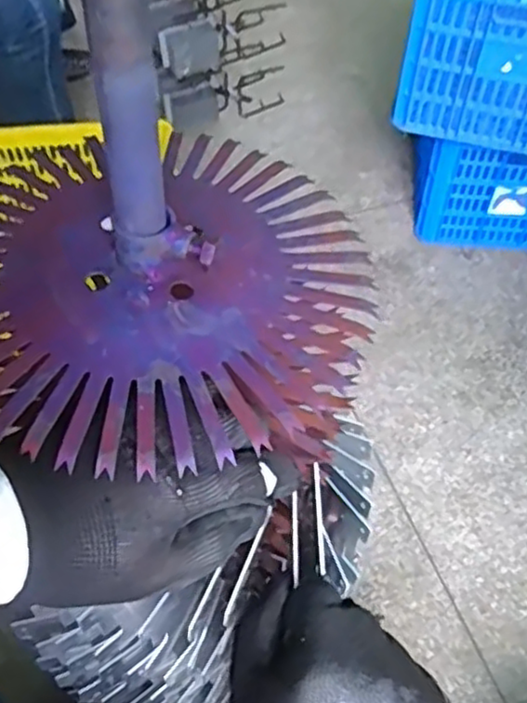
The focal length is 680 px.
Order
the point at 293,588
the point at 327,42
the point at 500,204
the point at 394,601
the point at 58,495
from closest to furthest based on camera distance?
1. the point at 58,495
2. the point at 293,588
3. the point at 394,601
4. the point at 500,204
5. the point at 327,42

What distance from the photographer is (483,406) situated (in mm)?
1167

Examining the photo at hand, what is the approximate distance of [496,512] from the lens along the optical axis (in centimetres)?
105.2

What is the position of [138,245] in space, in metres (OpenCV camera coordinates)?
(-0.061, -0.049, 0.345)

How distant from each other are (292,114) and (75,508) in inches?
50.83

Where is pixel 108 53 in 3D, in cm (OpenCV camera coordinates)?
(-5.9, -10.9, 27.8)

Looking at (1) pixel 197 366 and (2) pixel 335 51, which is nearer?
(1) pixel 197 366

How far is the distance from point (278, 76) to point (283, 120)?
77mm

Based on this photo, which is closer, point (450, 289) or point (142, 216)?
point (142, 216)

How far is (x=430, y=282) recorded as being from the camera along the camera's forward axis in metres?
1.295

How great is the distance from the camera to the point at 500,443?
1.124m

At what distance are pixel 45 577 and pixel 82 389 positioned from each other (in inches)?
3.52

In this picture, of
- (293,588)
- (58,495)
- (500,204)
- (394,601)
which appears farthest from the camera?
(500,204)

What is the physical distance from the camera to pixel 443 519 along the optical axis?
105.1 cm

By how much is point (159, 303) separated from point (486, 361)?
0.974 metres

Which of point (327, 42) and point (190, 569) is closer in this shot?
point (190, 569)

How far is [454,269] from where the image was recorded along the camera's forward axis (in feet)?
4.331

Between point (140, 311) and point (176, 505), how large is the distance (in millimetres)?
99

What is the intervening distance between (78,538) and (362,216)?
1.194 meters

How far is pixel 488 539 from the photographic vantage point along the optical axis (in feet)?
3.366

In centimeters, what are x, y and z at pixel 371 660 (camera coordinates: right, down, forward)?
(4.8, 13.8, 28.8)

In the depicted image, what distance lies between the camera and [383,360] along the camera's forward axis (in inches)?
47.69

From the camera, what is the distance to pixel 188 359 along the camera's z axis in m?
0.338
